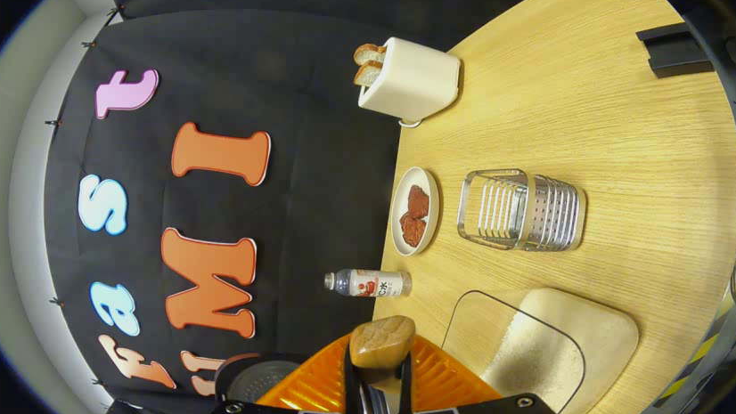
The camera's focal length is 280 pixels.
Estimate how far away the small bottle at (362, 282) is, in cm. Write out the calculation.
Real size ~ 19.6 cm
Edges: (324, 281), (410, 285)
Size in pixels = sqrt((410 - 324)**2 + (285 - 281)**2) = 86 px
Distance from the camera = focal length * real size / size in pixels = 280 * 19.6 / 86 = 63.8 cm
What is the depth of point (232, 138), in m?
0.731
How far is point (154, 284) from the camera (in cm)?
67.5
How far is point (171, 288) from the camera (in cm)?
69.3
